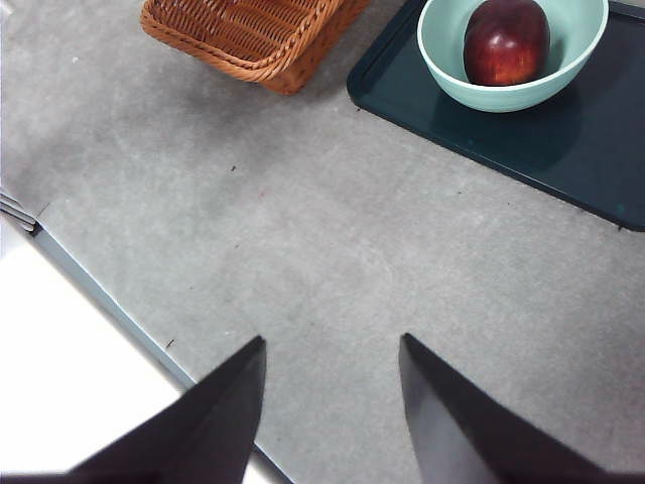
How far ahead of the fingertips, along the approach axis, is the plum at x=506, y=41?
Looking down the gripper's axis, the fingertips are behind the plum at x=506, y=41 by 225 mm.
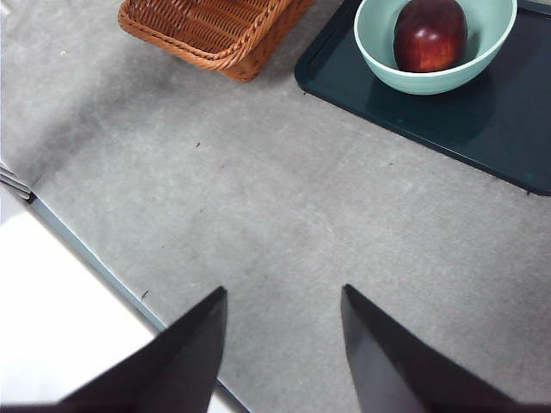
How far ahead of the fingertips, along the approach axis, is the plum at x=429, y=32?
Looking down the gripper's axis, the fingertips are behind the plum at x=429, y=32 by 225 mm.
